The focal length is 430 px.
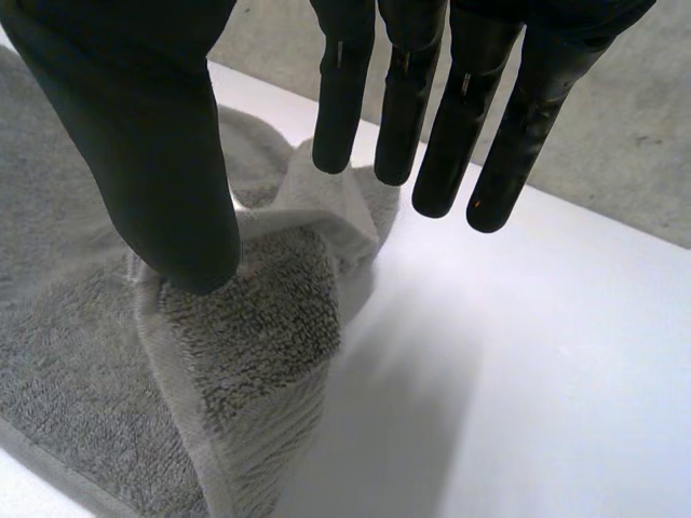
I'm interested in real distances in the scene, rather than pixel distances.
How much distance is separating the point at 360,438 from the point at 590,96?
0.51 m

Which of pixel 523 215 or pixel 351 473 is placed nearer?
pixel 351 473

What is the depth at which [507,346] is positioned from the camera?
1.221ft

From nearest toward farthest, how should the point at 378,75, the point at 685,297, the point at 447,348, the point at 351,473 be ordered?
1. the point at 351,473
2. the point at 447,348
3. the point at 685,297
4. the point at 378,75

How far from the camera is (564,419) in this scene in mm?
328

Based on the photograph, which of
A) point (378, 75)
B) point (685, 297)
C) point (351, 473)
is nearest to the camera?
point (351, 473)

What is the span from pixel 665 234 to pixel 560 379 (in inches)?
13.81

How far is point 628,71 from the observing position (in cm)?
51.2

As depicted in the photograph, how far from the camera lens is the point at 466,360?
0.35 meters

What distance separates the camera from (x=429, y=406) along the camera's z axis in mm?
316

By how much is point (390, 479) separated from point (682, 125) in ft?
1.78

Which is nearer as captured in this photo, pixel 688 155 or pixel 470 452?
pixel 470 452

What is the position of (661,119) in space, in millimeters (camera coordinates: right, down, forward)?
(392, -167, 517)

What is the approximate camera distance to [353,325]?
354mm

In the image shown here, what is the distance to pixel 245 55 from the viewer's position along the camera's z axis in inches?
29.16

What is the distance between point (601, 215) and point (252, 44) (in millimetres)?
616

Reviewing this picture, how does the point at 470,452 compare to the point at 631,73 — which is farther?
the point at 631,73

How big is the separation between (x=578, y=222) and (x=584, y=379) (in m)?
0.26

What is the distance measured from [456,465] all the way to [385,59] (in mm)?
559

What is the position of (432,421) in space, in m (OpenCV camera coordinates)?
(0.066, 0.121, 0.309)

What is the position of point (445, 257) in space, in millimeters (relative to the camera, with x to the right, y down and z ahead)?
(106, 2, 435)

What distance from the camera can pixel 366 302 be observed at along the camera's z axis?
374 mm

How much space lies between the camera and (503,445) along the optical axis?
306mm
